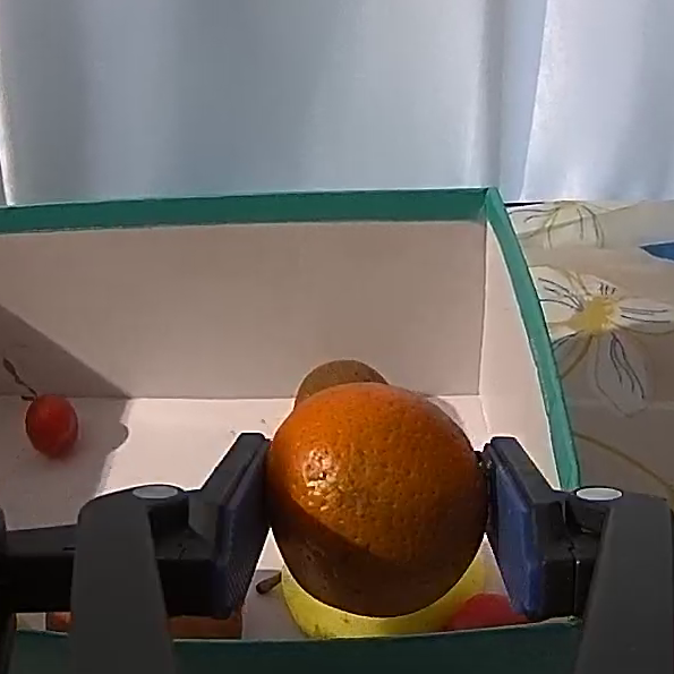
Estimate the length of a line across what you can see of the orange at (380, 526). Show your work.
Real span: about 3.6 cm
Edge pixels: (365, 382), (390, 615)
Span in pixels = sqrt((390 - 365)^2 + (615 - 382)^2) = 234 px
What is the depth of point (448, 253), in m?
0.35
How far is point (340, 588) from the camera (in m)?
0.12
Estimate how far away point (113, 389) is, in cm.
39.2
